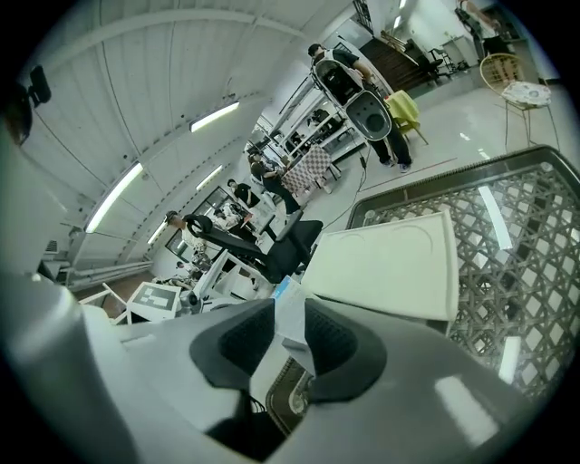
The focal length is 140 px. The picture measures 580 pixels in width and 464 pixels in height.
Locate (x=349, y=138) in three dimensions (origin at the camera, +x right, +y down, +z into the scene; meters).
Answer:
(1.674, -2.626, 3.203)

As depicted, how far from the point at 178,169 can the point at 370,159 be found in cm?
419.4

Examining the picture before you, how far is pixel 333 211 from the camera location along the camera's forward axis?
1.90 metres

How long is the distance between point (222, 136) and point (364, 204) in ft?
14.36

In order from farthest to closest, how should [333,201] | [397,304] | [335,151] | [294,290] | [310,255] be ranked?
[335,151]
[333,201]
[310,255]
[294,290]
[397,304]

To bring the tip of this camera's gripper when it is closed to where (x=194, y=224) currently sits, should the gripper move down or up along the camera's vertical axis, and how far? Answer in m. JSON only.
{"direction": "up", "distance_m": 0.104}

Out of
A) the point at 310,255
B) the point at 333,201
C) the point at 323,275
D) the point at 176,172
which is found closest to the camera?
the point at 323,275

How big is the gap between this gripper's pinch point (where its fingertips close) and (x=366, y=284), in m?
0.13

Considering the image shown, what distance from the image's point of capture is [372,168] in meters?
1.78

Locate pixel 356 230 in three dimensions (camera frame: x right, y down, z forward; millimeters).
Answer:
(131, -2, 251)

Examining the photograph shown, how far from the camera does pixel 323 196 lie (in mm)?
2566

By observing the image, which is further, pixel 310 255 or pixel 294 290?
pixel 310 255

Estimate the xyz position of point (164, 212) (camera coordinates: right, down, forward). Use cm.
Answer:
(-362.3, -56.3, 311.8)

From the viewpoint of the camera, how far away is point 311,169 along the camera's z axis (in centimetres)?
215.7

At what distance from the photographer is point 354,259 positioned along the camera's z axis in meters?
0.21

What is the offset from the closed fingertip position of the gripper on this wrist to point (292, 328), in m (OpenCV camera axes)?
(0.011, 0.087, 0.066)

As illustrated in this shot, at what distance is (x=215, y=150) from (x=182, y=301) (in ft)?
15.57

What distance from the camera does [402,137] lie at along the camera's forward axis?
982 millimetres

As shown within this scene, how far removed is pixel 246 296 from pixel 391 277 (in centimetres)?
244.2

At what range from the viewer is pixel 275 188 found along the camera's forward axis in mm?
2687

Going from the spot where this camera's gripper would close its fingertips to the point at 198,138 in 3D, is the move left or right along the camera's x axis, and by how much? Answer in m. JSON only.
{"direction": "left", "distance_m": 2.088}

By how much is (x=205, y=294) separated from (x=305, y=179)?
7.468ft

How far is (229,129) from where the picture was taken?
10.290ft

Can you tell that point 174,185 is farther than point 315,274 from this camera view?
Yes

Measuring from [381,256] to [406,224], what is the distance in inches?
2.56

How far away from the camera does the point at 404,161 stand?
3.704ft

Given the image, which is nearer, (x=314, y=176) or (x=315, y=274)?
(x=315, y=274)
